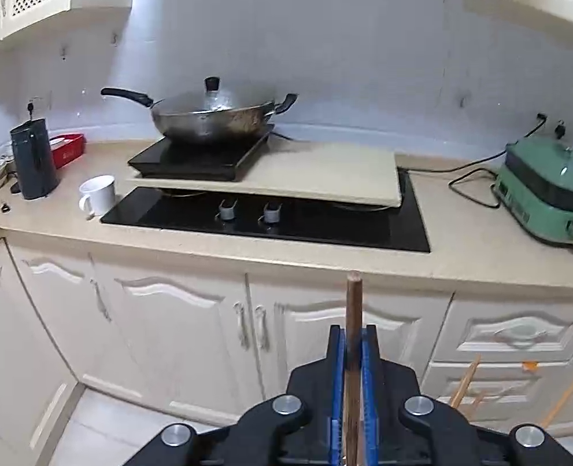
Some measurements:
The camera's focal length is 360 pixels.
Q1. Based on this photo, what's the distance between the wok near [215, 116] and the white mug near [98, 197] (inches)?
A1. 13.9

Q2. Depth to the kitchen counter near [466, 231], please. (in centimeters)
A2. 73.5

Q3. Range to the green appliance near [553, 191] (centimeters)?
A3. 62.8

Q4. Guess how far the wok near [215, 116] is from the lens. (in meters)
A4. 0.744

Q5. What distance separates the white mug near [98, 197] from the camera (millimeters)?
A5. 794

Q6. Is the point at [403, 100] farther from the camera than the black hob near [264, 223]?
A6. Yep.

